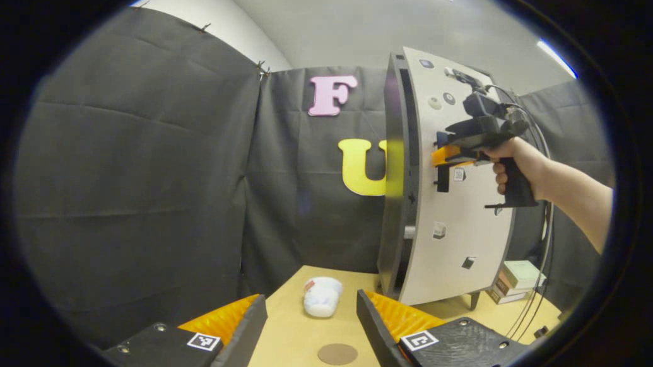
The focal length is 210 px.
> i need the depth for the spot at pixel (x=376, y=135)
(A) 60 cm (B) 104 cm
B
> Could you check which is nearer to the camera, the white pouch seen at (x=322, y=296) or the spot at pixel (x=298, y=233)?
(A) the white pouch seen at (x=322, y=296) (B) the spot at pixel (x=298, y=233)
A
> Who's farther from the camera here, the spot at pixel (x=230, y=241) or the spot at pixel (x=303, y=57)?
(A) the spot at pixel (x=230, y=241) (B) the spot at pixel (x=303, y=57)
B
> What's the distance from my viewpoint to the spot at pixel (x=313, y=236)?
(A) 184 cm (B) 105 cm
B
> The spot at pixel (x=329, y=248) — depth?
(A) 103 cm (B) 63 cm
A
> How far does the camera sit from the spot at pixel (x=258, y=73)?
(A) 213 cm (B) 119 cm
B
